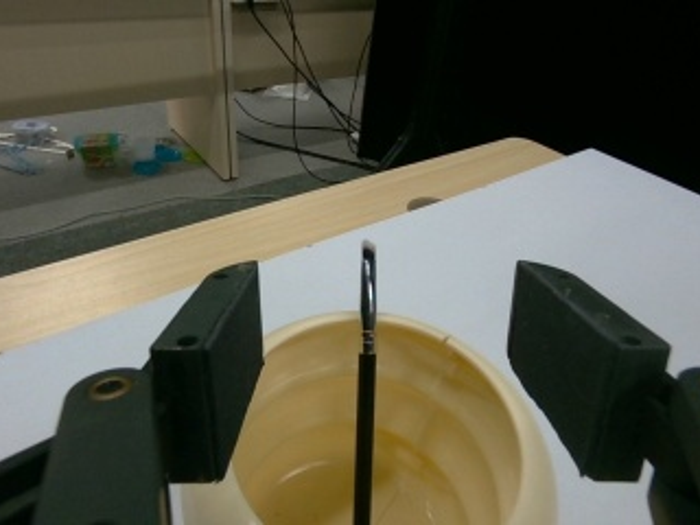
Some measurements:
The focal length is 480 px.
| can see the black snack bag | NO |
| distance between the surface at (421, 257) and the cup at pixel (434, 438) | 0.19 m |
